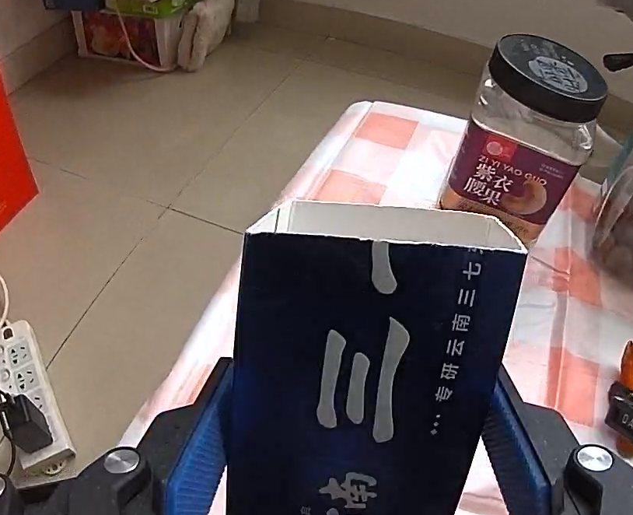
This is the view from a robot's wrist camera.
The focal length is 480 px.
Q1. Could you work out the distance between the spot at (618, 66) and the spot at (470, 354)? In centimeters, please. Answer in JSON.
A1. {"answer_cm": 69.1}

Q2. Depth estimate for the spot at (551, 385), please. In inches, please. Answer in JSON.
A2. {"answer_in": 12.5}

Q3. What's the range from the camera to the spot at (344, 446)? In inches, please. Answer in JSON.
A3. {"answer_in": 3.8}

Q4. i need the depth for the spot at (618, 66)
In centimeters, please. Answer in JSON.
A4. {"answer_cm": 56.2}

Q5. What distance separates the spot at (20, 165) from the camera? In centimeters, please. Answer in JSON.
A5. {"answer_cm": 71.2}

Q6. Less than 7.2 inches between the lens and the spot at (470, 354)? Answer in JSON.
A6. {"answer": true}

